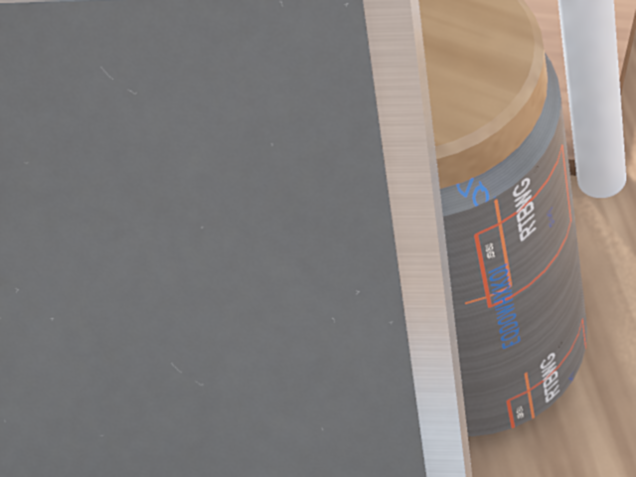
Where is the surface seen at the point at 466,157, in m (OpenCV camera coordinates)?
(0.034, -0.018, 0.397)

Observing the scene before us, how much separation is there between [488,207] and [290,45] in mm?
91

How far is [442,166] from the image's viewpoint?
39.7cm

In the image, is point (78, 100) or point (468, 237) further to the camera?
point (468, 237)

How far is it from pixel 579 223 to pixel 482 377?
88mm

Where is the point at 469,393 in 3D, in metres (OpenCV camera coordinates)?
(0.041, 0.042, 0.472)

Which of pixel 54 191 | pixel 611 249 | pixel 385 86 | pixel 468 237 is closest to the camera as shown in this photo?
pixel 385 86

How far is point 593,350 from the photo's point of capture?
507 millimetres

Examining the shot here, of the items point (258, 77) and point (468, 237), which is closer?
point (258, 77)

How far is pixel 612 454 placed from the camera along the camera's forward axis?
487 millimetres

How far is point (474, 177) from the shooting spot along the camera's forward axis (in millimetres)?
406

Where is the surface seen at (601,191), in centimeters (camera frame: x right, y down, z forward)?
(8.7, -1.4, 53.5)

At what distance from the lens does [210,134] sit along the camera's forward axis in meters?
0.352

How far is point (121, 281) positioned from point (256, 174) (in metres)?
0.045

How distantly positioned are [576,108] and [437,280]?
0.519 feet

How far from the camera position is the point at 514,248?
427mm

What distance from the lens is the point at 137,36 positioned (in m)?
0.341

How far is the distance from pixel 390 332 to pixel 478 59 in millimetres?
73

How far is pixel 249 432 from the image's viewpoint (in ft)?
1.313

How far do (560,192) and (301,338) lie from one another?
0.294ft

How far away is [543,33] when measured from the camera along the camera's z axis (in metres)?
0.570

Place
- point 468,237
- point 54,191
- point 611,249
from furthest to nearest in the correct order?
point 611,249 > point 468,237 > point 54,191
